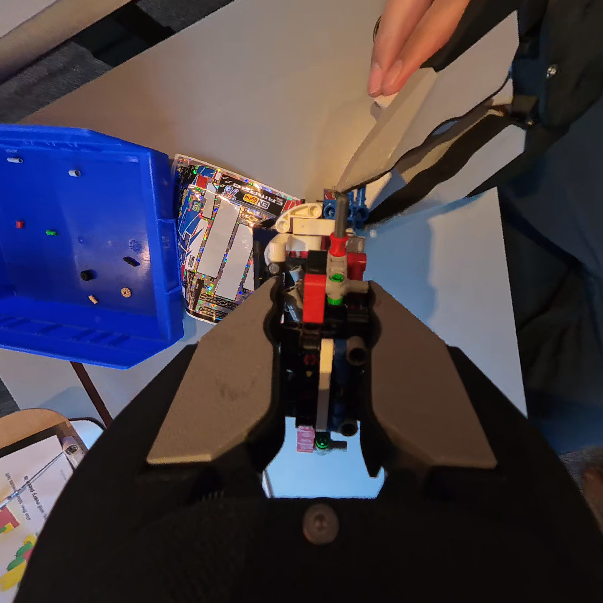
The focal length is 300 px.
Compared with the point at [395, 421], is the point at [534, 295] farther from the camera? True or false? true
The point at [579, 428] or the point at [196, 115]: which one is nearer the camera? the point at [196, 115]
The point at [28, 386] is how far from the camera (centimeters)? approx. 52.3 centimetres
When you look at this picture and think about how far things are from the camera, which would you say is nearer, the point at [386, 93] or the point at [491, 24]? the point at [491, 24]
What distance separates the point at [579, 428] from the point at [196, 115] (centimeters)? approx. 63.6 centimetres
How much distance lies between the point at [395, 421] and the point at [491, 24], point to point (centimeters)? approx. 16.7 centimetres
